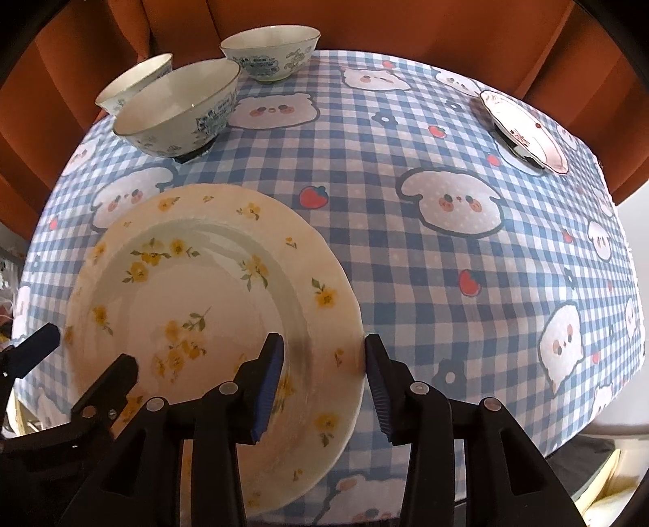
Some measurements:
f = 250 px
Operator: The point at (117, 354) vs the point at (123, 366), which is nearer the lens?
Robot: the point at (123, 366)
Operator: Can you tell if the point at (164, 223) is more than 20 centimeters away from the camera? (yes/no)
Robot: no
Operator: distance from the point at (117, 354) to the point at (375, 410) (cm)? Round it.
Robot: about 18 centimeters
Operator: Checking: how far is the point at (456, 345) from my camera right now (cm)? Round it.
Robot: about 16 centimeters
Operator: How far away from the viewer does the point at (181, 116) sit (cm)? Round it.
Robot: about 13 centimeters
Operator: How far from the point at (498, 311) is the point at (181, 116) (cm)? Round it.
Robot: about 29 centimeters
